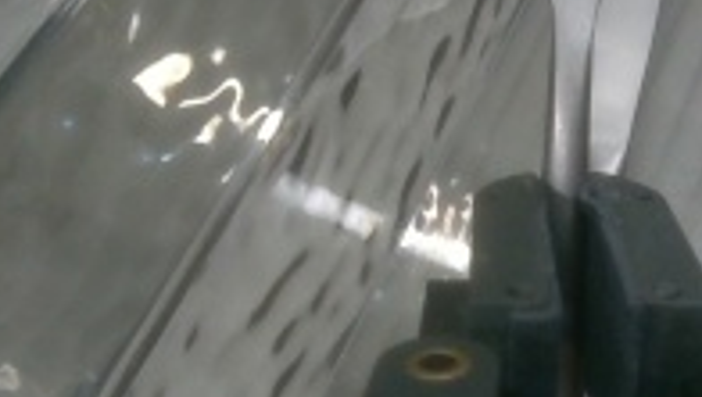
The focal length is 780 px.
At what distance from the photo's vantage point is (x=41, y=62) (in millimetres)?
136

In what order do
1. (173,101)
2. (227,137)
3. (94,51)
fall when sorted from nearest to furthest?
(94,51), (173,101), (227,137)

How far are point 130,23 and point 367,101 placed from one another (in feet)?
0.22

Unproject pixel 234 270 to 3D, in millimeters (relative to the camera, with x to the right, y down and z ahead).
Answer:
(-27, 17, 194)

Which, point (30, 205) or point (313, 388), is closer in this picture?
point (30, 205)

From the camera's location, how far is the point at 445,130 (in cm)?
19.2

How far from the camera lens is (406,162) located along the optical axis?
0.19 m

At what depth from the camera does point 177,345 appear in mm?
191

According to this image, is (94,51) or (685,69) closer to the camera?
(94,51)

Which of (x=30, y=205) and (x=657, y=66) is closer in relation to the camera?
(x=30, y=205)

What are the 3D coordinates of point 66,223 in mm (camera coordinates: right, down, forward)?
(-52, 5, 157)

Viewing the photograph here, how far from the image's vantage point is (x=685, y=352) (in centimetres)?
6.6

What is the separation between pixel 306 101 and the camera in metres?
0.20

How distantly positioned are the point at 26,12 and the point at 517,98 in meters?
0.14

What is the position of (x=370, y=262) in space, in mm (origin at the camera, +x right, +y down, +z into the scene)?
(5, 15, 186)

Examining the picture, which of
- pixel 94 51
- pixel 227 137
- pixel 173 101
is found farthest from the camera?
pixel 227 137

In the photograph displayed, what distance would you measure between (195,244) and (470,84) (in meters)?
0.08

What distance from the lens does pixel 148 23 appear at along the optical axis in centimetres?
15.1

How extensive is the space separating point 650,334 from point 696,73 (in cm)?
13.9

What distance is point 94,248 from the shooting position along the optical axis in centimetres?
16.8

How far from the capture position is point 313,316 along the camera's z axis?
186mm

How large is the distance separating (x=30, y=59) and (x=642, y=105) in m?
0.13

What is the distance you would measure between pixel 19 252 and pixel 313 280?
0.206 ft
